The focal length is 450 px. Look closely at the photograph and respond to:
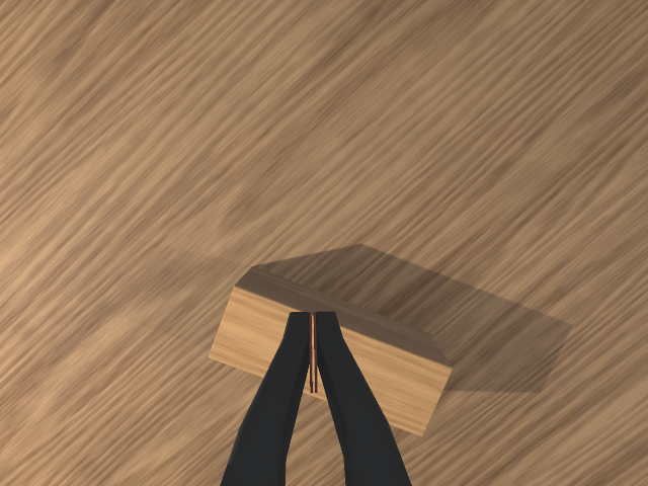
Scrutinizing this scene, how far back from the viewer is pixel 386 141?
0.317 meters

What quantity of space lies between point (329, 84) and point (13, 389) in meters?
0.332

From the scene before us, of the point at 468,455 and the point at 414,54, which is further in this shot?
the point at 468,455

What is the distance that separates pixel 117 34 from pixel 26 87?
75 mm

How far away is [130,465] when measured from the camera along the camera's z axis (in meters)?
0.353

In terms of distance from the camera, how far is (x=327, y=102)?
315 millimetres

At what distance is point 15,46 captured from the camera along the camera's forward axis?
31.3cm

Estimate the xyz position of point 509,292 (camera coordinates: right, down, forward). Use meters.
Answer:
(0.137, 0.036, 0.330)

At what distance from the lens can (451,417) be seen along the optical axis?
0.344m

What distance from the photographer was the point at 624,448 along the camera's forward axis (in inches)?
13.59

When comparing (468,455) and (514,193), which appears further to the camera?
(468,455)

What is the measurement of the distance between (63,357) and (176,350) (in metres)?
0.087

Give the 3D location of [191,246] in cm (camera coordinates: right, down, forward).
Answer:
(-9.7, 0.3, 33.0)

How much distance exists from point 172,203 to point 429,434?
26.1cm

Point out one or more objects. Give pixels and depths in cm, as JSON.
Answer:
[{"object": "block", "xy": [370, 335], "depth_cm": 27.3}]

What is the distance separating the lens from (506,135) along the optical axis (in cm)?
31.6

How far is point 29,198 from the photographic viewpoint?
1.072 feet
